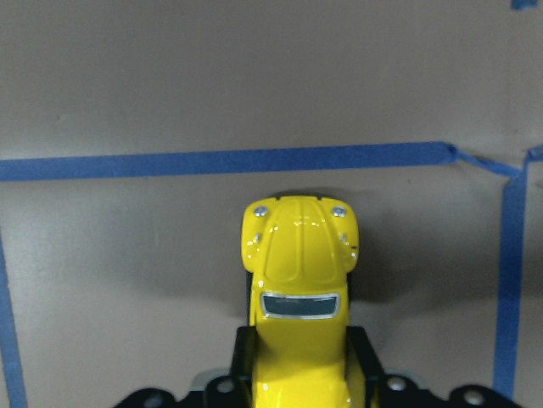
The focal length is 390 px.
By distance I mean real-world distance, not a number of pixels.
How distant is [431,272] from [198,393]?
11.8 centimetres

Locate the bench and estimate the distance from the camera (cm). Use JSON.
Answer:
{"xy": [128, 280], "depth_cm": 19.0}

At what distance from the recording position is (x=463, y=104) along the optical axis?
0.168 metres

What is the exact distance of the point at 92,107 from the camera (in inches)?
6.99

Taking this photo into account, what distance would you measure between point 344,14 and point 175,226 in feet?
0.394

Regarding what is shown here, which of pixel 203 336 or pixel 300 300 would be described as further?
pixel 203 336

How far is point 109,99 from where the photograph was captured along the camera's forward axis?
17.7cm

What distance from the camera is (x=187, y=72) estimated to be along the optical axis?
17.3 cm

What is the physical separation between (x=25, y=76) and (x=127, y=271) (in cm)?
10.0

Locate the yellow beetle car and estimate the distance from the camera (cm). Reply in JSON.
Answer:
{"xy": [299, 254], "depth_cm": 15.7}

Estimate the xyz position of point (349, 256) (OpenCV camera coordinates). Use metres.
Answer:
(0.031, 0.022, 0.162)

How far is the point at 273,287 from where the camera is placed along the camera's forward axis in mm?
153

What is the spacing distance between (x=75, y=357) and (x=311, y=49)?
18.7cm

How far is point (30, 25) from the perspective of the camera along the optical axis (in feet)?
0.569

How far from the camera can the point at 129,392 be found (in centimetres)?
19.9

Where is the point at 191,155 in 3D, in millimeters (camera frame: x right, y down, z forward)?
(-38, -22, 178)

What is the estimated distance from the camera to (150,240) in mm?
186

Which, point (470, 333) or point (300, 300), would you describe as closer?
point (300, 300)

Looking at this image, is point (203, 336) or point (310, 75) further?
point (203, 336)
